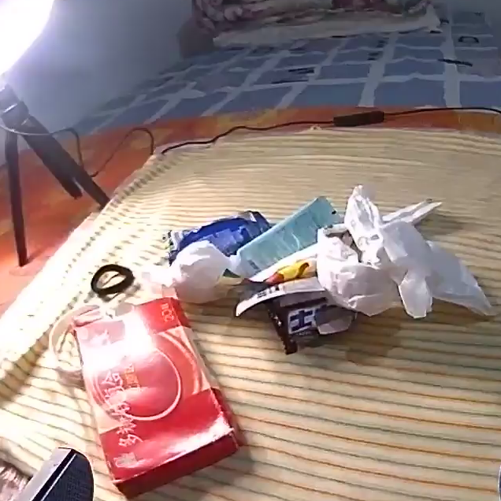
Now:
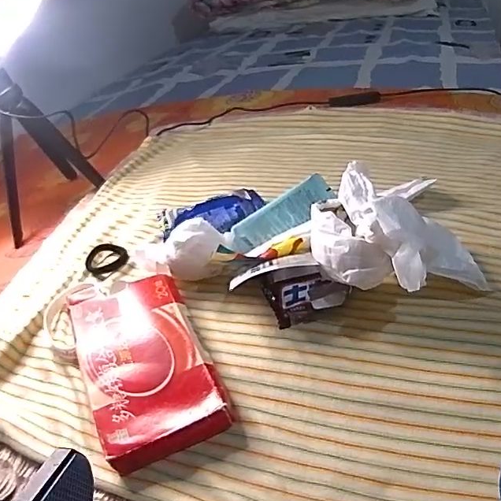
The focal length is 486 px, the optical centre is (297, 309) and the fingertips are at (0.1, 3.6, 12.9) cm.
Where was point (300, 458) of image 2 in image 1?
[306, 482]
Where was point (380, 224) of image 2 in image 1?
[386, 251]
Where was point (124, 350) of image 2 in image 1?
[130, 373]
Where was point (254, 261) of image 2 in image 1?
[260, 286]
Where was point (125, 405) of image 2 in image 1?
[132, 429]
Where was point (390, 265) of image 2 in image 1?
[396, 291]
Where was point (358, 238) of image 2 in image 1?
[365, 264]
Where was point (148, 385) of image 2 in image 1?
[155, 409]
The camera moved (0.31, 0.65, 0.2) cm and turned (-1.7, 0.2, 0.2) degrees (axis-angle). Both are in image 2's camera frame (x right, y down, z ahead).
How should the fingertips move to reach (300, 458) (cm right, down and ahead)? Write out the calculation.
Same point in image 1: (306, 482)
Lens distortion: small
Without the rotation = (306, 482) rotated by (1.7, -0.2, -0.2) degrees = (305, 466)
Disparity in y = 466 - 458 = 8 px, too small to triangulate
Estimated depth ≈ 25.5 cm
Right of the camera ≈ 0.2 cm
Down from the camera ≈ 8.1 cm
Offset = (right, down, depth) - fingertips = (0.2, 8.1, 25.5) - (0.1, 3.6, 12.9) = (0.1, 4.5, 12.6) cm
Is that point where the fingertips would close? no
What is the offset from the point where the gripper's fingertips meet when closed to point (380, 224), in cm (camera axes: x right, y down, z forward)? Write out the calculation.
Same point in image 1: (386, 251)
Lens distortion: small
Without the rotation = (386, 251) rotated by (1.7, -0.2, -0.2) degrees = (384, 236)
Disparity in y = 236 - 224 = 12 px
Pixels from centre = 236 - 309 = -73 px
Depth = (focal length * move down - pixels from centre * move ahead) / disparity = (486 * 0.65 - (-73) * 0.2) / 12 = (315.9 - (-14.6)) / 12 = 330.5 / 12 = 27.5 cm
Right of the camera = (x - centre x) * depth / focal length = (380 - 297) * 27.5 / 486 = 4.7 cm
Down from the camera = (y - centre y) * depth / focal length = (224 - 309) * 27.5 / 486 = -4.8 cm
Offset = (right, down, depth) - fingertips = (4.7, -4.8, 27.5) - (0.1, 3.6, 12.9) = (4.6, -8.4, 14.6) cm
Is that point where the fingertips would close? no
